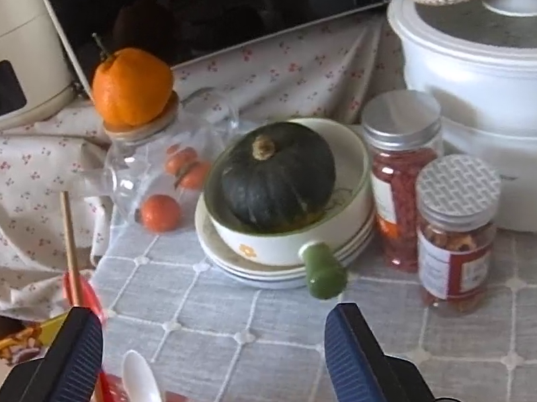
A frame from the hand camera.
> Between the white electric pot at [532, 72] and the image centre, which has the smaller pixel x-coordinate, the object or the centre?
the centre
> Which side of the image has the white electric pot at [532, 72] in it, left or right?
right
